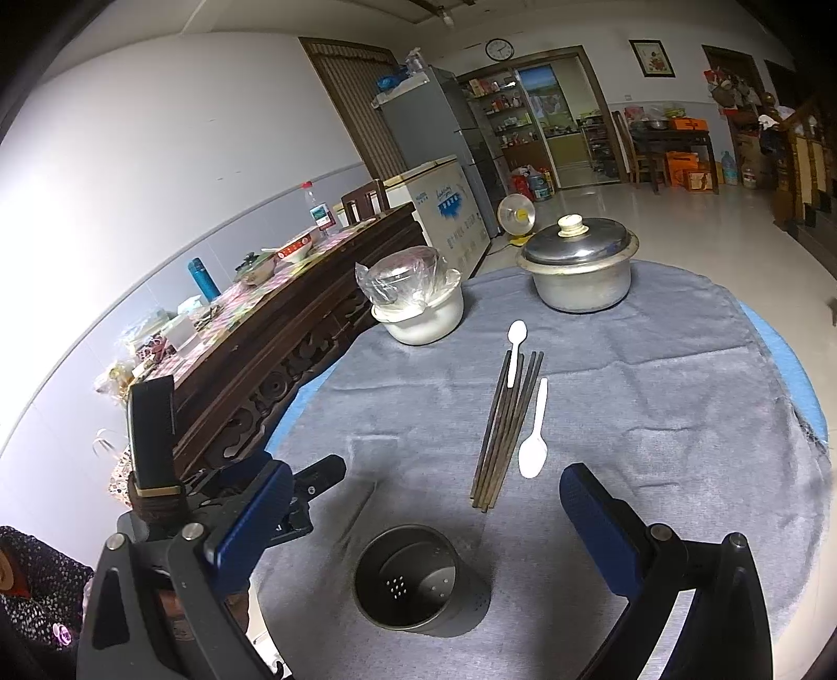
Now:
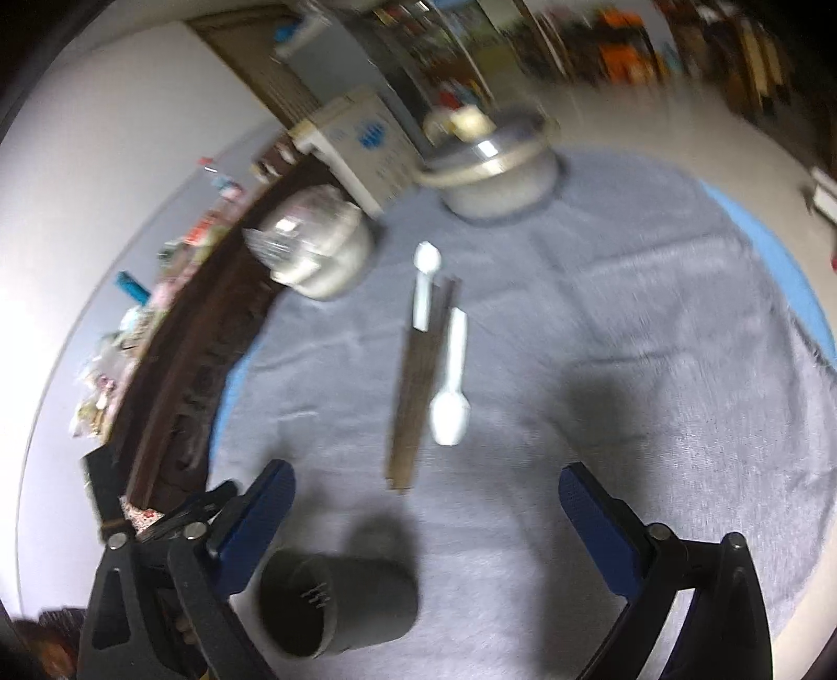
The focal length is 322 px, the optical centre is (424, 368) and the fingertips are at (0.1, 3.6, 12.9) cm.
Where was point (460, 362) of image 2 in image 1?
[541, 417]
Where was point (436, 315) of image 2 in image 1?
[521, 378]
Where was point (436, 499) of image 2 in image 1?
[513, 518]
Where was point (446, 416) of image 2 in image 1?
[530, 456]
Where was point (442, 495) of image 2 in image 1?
[520, 515]
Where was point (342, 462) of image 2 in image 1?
[426, 482]
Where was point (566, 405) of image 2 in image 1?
[622, 456]
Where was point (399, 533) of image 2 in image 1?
[479, 542]
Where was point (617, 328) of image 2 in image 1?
[662, 408]
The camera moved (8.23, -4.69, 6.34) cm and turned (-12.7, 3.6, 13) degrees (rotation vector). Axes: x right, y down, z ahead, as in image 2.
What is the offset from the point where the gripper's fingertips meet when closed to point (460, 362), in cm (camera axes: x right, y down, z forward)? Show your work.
Same point in image 1: (541, 417)
Lens distortion: too large to triangulate
Depth by eye ≈ 30.7 cm
Right of the camera = (x − centre x) × depth / focal length = (460 − 424) × 30.7 / 322 = 3.4 cm
Down from the camera = (y − centre y) × depth / focal length = (362 − 368) × 30.7 / 322 = -0.6 cm
From the fingertips = (right, down, depth) − fingertips = (3.4, -0.6, 30.7) − (0.1, 3.6, 12.9) = (3.3, -4.2, 17.8) cm
Between the fingers? no
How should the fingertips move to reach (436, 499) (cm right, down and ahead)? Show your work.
Same point in image 1: (513, 518)
Lens distortion: too large to triangulate
Depth by eye ≈ 24.6 cm
Right of the camera ≈ 1.0 cm
Down from the camera ≈ 10.6 cm
From the fingertips = (right, down, depth) − fingertips = (1.0, 10.6, 24.6) − (0.1, 3.6, 12.9) = (0.9, 7.0, 11.7) cm
Between the fingers? no
